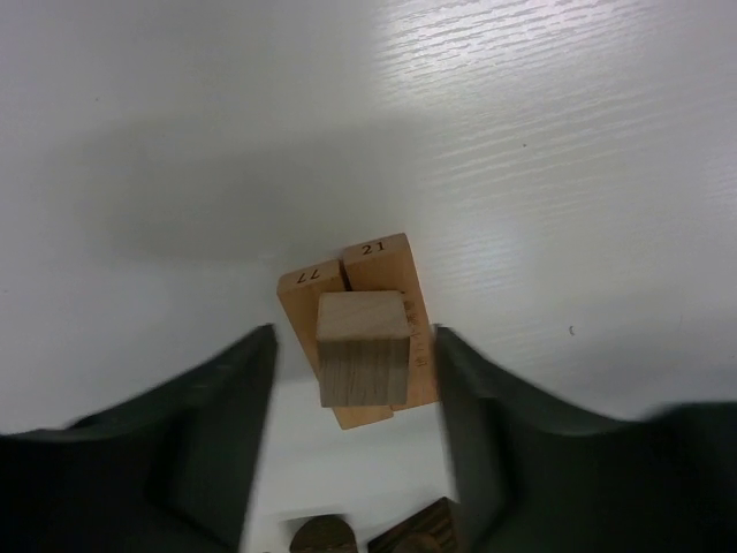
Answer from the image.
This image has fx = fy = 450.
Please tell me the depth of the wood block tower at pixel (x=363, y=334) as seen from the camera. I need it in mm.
It's 139 millimetres away.
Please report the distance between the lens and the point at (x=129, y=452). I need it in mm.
61 millimetres or so.
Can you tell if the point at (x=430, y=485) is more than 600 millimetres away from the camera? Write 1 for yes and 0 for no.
0
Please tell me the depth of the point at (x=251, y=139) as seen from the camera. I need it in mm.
152 millimetres, roughly.
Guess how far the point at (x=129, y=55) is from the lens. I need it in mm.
It's roughly 139 millimetres from the lens.
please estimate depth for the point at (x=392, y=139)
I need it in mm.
About 155 millimetres from the camera.
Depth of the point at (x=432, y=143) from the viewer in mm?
It's roughly 156 millimetres from the lens.
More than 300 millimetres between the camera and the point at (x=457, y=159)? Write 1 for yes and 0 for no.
0
